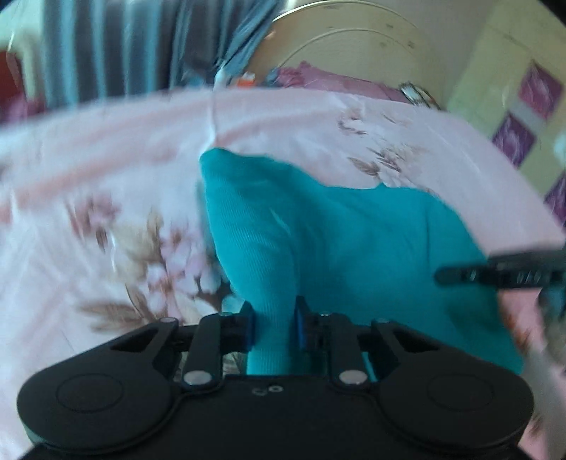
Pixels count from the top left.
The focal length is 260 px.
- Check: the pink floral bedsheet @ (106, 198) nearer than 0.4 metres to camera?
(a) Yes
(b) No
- (a) Yes
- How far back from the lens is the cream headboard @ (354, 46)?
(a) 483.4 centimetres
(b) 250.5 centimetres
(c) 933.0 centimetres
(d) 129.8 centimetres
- (d) 129.8 centimetres
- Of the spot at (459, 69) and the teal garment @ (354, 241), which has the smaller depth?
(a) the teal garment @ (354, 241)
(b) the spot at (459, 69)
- (a) the teal garment @ (354, 241)
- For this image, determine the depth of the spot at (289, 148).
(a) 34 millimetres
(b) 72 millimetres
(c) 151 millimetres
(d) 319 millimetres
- (d) 319 millimetres
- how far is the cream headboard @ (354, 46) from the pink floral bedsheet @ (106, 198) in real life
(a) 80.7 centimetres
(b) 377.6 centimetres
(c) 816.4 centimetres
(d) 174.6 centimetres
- (d) 174.6 centimetres
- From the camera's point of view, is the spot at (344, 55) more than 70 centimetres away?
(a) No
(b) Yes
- (b) Yes
